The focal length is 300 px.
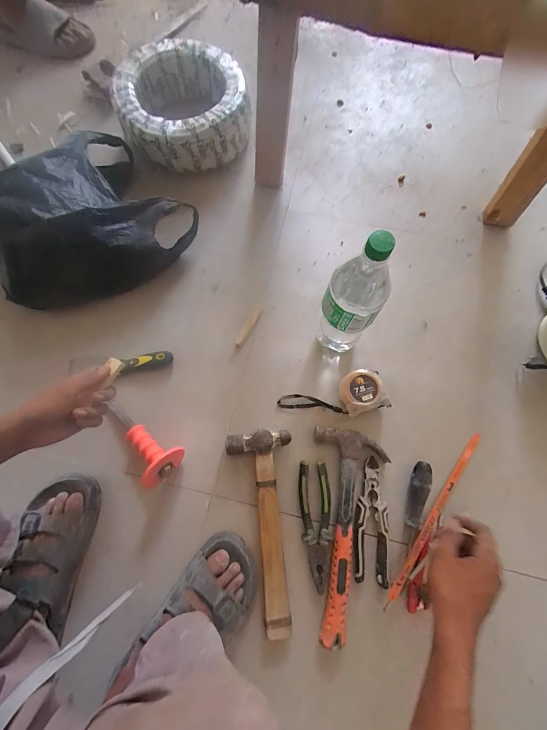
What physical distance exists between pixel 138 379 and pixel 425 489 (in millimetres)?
531

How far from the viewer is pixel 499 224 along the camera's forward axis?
2.078ft

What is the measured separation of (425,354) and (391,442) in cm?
18.3

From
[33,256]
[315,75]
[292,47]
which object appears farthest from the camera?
[315,75]

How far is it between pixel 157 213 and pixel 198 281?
5.51 inches

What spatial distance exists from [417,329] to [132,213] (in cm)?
57.1

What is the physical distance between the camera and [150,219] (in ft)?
1.785

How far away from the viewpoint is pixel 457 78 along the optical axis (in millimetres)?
752

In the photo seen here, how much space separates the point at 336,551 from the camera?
47.2 cm

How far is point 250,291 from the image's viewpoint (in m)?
0.616

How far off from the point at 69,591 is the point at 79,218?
59.5 cm

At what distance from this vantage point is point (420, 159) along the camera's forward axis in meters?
0.694

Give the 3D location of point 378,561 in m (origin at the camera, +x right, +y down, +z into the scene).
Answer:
(0.166, 0.312, 0.479)

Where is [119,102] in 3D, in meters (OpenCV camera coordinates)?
(-0.332, -0.567, 0.650)

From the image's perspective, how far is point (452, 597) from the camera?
0.325 m

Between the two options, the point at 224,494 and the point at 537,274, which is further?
the point at 537,274

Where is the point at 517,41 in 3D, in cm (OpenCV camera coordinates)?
(31.8, -42.1, 39.2)

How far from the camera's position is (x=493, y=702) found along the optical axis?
0.445m

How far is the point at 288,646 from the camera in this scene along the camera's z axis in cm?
45.1

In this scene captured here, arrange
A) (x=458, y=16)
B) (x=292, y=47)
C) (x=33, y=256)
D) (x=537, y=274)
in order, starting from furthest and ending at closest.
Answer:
(x=537, y=274) > (x=33, y=256) > (x=292, y=47) > (x=458, y=16)

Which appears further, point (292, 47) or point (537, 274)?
point (537, 274)

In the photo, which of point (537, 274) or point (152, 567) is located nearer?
point (152, 567)

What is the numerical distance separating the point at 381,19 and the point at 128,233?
1.559 ft
